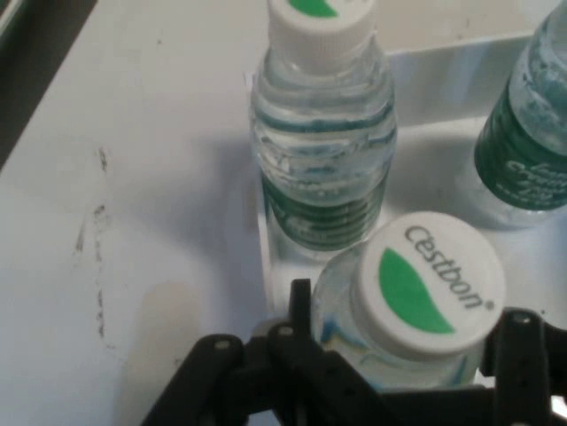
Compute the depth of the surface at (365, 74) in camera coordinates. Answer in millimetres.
175 millimetres.
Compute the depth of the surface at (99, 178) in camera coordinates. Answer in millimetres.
349 millimetres.
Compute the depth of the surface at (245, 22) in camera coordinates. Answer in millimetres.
388 millimetres.
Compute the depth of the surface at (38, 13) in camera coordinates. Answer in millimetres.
407 millimetres.
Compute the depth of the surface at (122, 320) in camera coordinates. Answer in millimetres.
313 millimetres.
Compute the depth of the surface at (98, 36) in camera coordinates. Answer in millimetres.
393 millimetres.
